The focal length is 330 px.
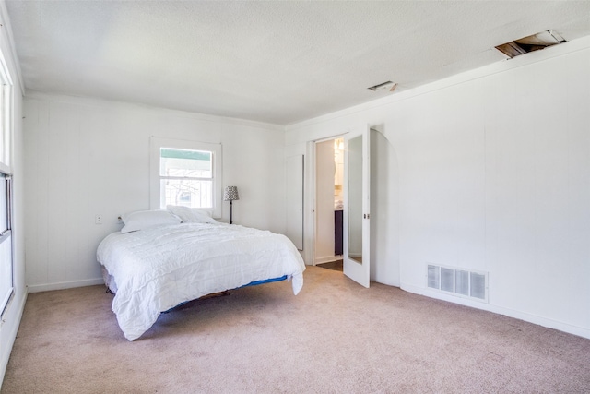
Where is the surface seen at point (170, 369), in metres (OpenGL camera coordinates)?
(-0.80, -1.11, -2.11)

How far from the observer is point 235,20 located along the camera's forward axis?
2.28 m

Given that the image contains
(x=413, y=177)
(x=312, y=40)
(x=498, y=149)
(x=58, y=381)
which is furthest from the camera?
(x=413, y=177)

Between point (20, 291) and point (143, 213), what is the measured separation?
1.41m

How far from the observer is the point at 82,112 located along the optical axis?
408cm

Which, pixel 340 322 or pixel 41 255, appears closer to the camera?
pixel 340 322

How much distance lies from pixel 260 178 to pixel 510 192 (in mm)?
3569

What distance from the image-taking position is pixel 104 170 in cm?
421

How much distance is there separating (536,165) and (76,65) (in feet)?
13.9

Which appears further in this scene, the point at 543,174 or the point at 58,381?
the point at 543,174

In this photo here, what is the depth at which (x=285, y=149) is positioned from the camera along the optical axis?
573 centimetres

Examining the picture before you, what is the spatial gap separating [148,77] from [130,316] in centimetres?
234

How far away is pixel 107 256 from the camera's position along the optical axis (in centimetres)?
338

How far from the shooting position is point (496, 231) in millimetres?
3066

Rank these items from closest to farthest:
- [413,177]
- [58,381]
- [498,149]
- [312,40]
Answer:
[58,381], [312,40], [498,149], [413,177]

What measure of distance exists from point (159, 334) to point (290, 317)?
1.10 metres

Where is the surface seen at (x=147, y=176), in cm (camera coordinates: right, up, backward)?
(-202, 28, -448)

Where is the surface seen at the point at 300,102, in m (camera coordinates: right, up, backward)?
(0.08, 1.23, -4.29)

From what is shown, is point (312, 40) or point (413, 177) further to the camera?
point (413, 177)

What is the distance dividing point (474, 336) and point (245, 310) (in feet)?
6.50

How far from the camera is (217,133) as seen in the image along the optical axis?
506cm

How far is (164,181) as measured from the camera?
463 cm

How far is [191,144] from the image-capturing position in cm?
482
